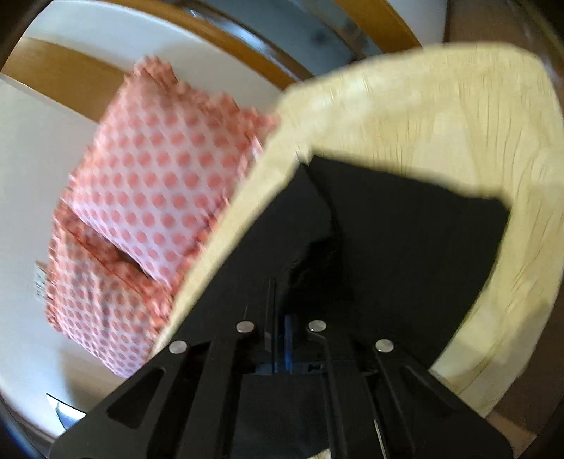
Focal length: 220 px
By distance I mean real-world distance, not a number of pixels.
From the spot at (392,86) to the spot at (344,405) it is 22.6 cm.
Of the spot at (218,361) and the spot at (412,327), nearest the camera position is the spot at (218,361).
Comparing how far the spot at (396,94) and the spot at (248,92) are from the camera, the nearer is the spot at (396,94).
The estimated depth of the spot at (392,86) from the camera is 14.9 cm.
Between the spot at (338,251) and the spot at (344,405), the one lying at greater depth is the spot at (338,251).
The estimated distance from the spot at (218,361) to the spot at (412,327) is 8.4 cm.
